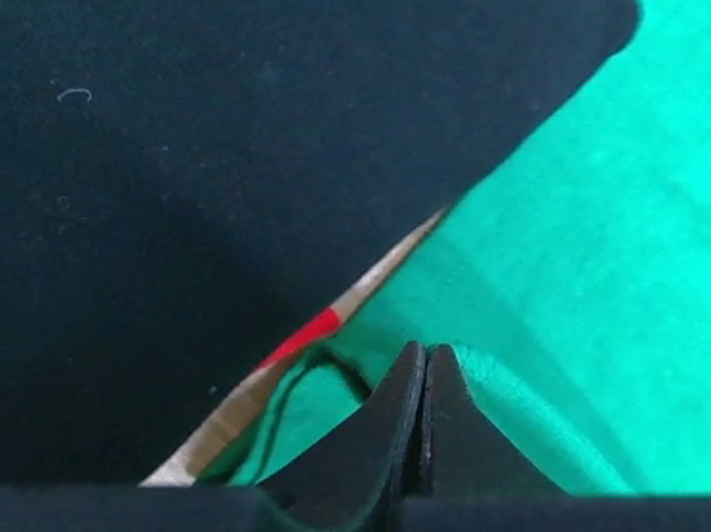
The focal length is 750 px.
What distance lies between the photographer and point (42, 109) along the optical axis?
0.347 ft

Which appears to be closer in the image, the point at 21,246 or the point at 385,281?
the point at 21,246

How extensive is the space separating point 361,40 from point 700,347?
17.8 cm

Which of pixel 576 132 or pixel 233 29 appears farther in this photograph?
pixel 576 132

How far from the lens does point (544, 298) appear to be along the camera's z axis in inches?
8.67

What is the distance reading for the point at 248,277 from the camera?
0.12 metres

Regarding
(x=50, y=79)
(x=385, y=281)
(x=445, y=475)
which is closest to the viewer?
(x=445, y=475)

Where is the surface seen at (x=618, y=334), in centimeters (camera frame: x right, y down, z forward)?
(8.4, 2.2, 22.9)

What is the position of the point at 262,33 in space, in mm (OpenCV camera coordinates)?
(-14, -35, 114)

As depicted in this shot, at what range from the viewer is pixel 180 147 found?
11.1cm

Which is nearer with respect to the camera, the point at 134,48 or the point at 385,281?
the point at 134,48

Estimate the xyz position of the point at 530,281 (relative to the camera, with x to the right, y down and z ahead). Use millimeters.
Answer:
(52, 5, 218)

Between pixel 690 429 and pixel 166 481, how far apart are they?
0.550 ft

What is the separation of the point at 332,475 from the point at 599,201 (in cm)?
16.5

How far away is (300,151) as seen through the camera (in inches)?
4.68

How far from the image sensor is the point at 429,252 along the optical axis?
0.682 ft

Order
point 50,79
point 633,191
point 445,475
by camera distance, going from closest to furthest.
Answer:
point 445,475, point 50,79, point 633,191

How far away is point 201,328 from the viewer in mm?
117

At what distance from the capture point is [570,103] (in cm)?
21.7

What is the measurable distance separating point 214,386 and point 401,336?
9.3cm

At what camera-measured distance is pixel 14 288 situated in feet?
0.35

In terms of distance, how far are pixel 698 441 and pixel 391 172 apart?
17.7 centimetres
